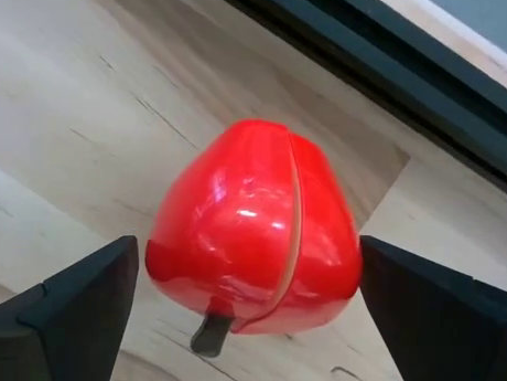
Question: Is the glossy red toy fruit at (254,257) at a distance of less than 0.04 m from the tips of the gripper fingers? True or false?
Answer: true

